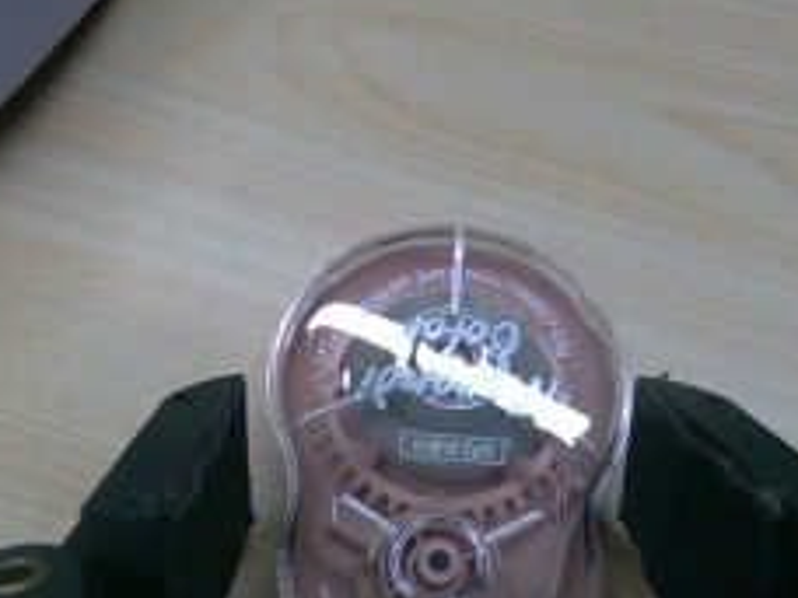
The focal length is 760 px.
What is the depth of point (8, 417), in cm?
12.0
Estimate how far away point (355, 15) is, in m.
0.167
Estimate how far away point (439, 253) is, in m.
0.115
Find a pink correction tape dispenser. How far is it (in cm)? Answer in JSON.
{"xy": [449, 379], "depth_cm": 10.5}
